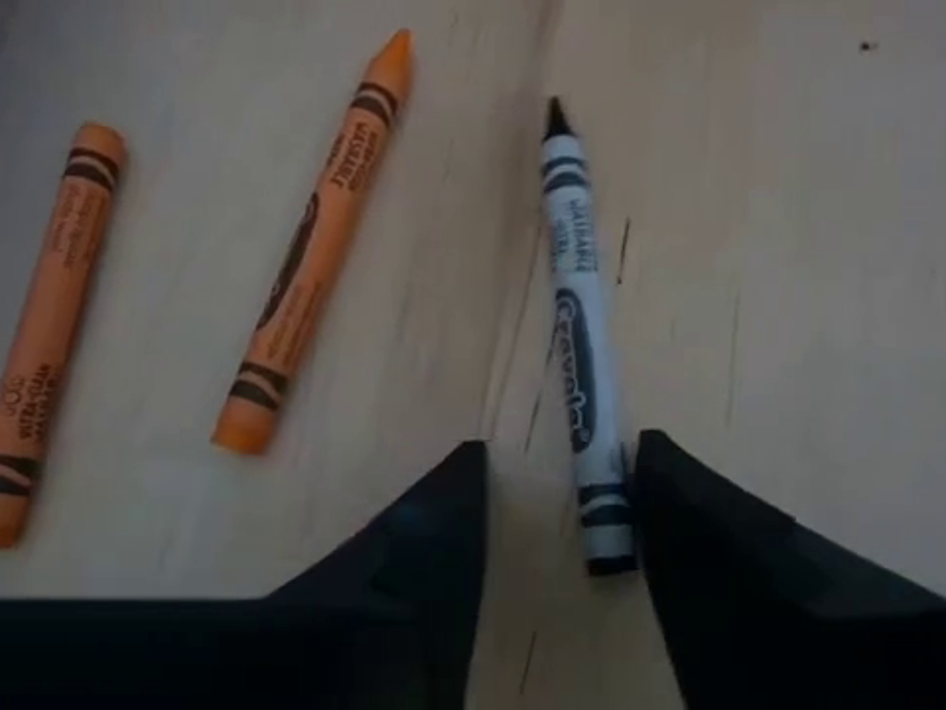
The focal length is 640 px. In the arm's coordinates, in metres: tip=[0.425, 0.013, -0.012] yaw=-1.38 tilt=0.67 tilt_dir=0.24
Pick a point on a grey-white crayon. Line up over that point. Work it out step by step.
Grey-white crayon: pixel (580, 336)
Where the gripper would land: (562, 465)
Gap right in the image ≈ 0.004 m
Gap up in the image ≈ 0.021 m
Image right, in the arm's axes = (cos(yaw), sin(yaw)) = (cos(-1.38), sin(-1.38)) = (0.190, -0.982)
Image up, in the arm's axes = (-sin(yaw), cos(yaw)) = (0.982, 0.190)
Move = gap right * image right + gap up * image up = 0.004 * (0.190, -0.982) + 0.021 * (0.982, 0.190) = (0.021, 0.000) m
Target = tip + move = (0.425, 0.013) + (0.021, 0.000) = (0.446, 0.013) m
Length of the move = sqrt(0.021^2 + 0.000^2) = 0.021 m
Lined up already (within 0.02 m)? 0.021 >= 0.02, so no
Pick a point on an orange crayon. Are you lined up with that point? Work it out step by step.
Orange crayon: pixel (326, 227)
Where the gripper would land: (562, 465)
Gap right in the image ≈ -0.041 m
Gap up in the image ≈ 0.041 m
Image right, in the arm's axes = (cos(yaw), sin(yaw)) = (cos(-1.38), sin(-1.38)) = (0.190, -0.982)
Image up, in the arm's axes = (-sin(yaw), cos(yaw)) = (0.982, 0.190)
Move = gap right * image right + gap up * image up = -0.041 * (0.190, -0.982) + 0.041 * (0.982, 0.190) = (0.032, 0.048) m
Target = tip + move = (0.425, 0.013) + (0.032, 0.048) = (0.457, 0.061) m
Length of the move = sqrt(0.032^2 + 0.048^2) = 0.058 m
Lined up (within 0.02 m)? 0.058 >= 0.02, so no
